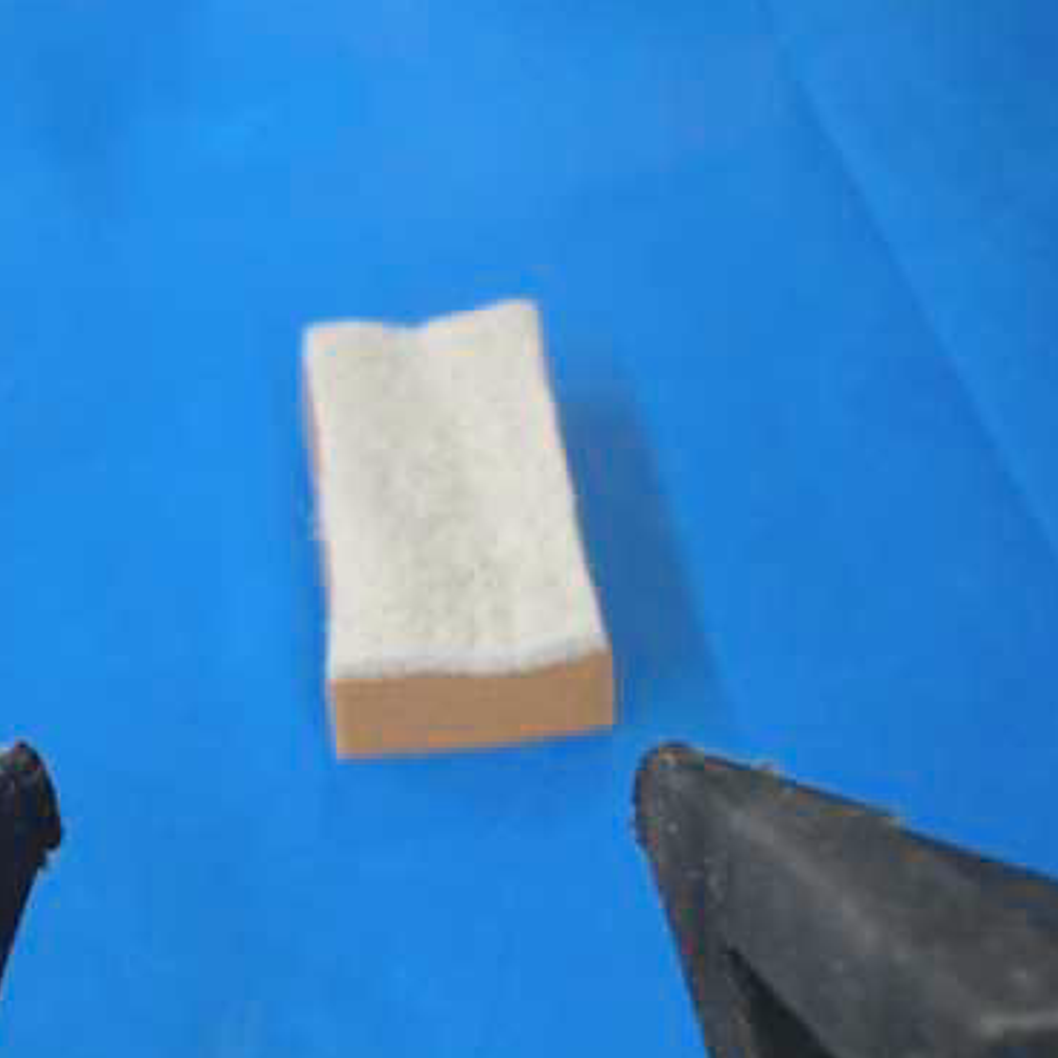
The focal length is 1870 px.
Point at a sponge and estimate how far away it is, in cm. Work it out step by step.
Pixel: (461, 608)
Opposite edges: (323, 544), (574, 514)
Span in the image = sqrt((574 - 323)^2 + (544 - 514)^2) = 253 px
True span: about 5.3 cm
Distance from the camera = focal length * true span / span in the image = 1870 * 5.3 / 253 = 39.2 cm
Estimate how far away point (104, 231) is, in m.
0.508
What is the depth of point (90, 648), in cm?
41.3
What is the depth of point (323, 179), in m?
0.513
